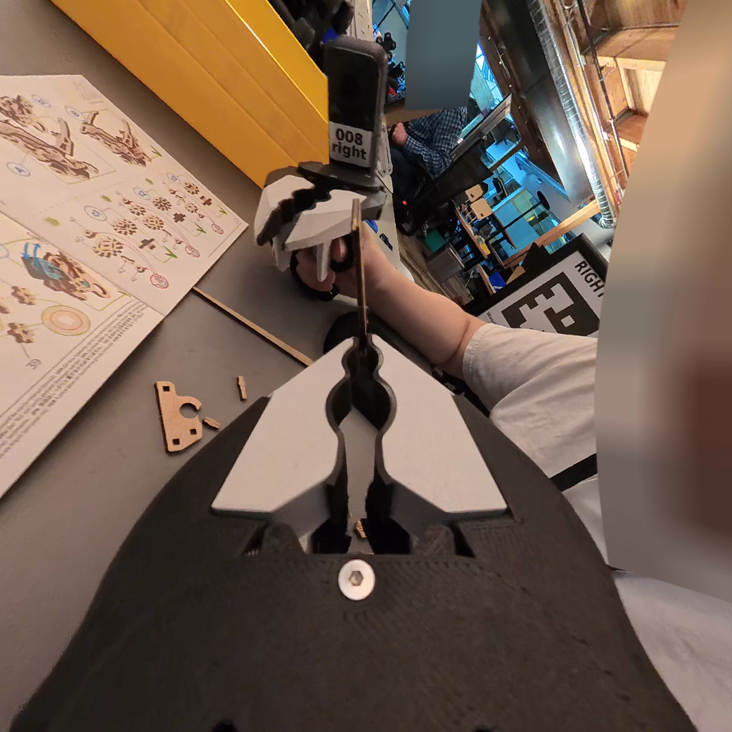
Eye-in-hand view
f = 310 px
1. I want the depth gap: how far behind the point at (x=467, y=347) is the point at (x=589, y=95)?
(A) 159.6 inches
(B) 88.3 inches
(A)
2. Which is farther out, the point at (x=74, y=247) or the point at (x=318, y=82)?
(A) the point at (x=318, y=82)
(B) the point at (x=74, y=247)
(A)
3. Can you see whether the point at (x=164, y=112) or the point at (x=365, y=206) is farther from the camera?
(A) the point at (x=365, y=206)
(B) the point at (x=164, y=112)
(B)
4. I'd like the distance from the camera to the point at (x=318, y=446).
(A) 1.5 inches
(B) 3.1 inches
(B)
